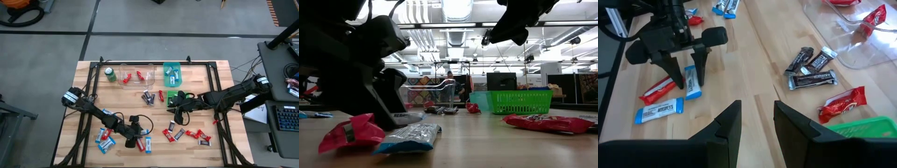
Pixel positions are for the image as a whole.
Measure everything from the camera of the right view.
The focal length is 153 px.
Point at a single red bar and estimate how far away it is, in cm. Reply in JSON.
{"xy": [843, 103], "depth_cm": 24.5}
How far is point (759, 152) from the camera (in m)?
0.24
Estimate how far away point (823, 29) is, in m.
0.36
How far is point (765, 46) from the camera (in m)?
0.36
